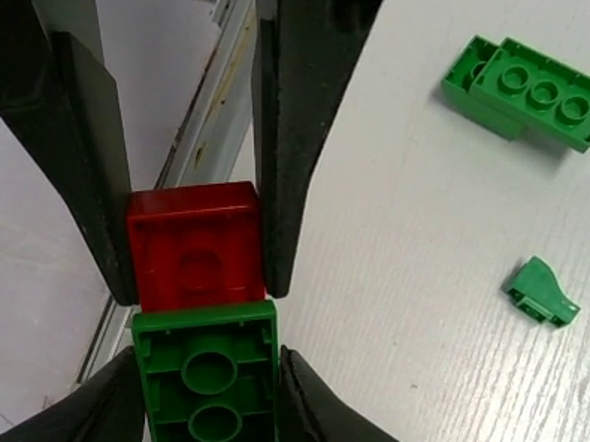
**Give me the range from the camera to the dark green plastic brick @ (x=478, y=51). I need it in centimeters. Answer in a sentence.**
The dark green plastic brick @ (x=478, y=51) appears at a camera distance of 30.9 cm.

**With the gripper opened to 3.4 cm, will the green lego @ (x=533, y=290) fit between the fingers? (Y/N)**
Y.

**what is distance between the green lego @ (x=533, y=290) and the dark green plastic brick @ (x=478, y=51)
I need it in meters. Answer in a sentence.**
The vector from the green lego @ (x=533, y=290) to the dark green plastic brick @ (x=478, y=51) has a length of 0.131 m.

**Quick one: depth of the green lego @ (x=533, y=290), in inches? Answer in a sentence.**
From the lens, the green lego @ (x=533, y=290) is about 11.1 in away.

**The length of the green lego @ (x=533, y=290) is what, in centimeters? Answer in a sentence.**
Based on the photo, the length of the green lego @ (x=533, y=290) is estimated at 3.3 cm.

